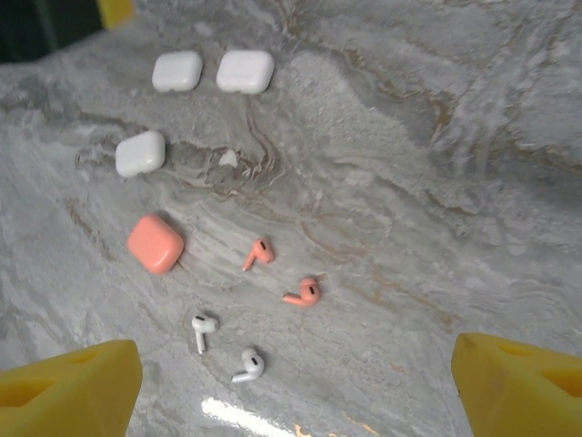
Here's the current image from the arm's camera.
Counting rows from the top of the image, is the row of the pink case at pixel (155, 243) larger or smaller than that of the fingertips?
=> smaller
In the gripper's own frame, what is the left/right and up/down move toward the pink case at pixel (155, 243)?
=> left 12.9 centimetres / down 9.2 centimetres
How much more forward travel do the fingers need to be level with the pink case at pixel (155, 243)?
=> 22.4 centimetres
